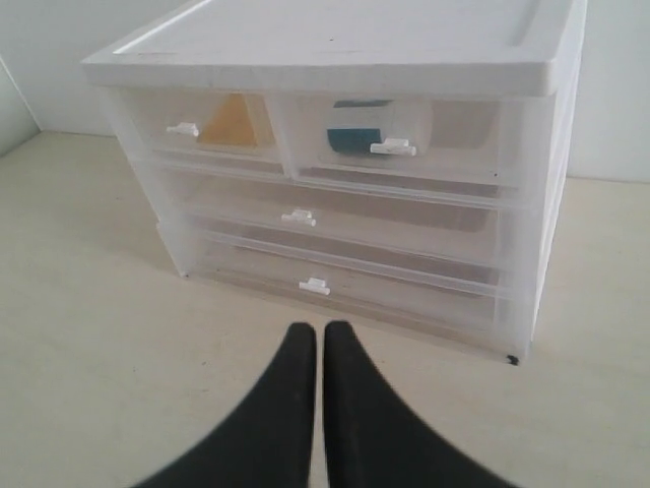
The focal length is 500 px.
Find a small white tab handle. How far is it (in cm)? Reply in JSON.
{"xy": [391, 146], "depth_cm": 33.0}
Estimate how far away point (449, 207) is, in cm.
34.0
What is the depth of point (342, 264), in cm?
42.4
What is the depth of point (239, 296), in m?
0.505
